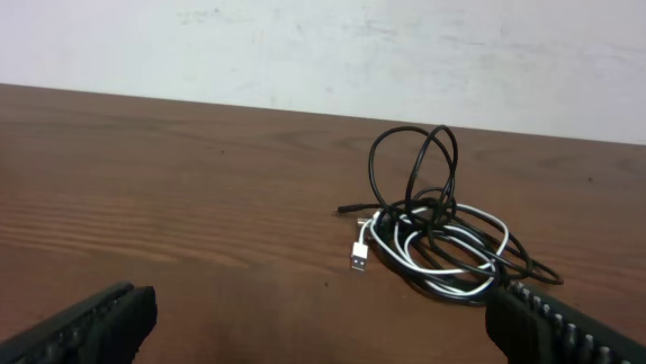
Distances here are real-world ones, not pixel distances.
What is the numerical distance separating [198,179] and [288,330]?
21.8cm

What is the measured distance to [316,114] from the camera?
0.600 meters

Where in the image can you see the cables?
(439, 236)

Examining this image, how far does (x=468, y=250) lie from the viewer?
36.1 centimetres

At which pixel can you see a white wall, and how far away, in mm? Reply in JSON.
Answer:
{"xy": [321, 38], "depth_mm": 532}

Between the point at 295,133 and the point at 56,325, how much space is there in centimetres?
47.9

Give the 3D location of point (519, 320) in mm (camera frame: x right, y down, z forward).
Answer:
(45, 32, 84)

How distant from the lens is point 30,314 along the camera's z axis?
260 millimetres

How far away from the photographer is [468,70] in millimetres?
558

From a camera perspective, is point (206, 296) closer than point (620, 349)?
No

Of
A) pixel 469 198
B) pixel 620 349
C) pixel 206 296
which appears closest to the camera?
pixel 620 349

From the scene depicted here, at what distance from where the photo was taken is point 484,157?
20.99 inches

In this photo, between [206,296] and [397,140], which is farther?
[397,140]

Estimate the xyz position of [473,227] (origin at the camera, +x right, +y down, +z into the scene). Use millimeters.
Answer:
(153, 46, 373)

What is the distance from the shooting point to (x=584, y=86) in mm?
571

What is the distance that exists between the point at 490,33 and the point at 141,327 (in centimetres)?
58.1

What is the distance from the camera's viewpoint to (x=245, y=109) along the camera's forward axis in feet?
1.938

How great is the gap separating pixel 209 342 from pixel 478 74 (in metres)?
0.522

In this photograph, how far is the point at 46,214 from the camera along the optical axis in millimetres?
345
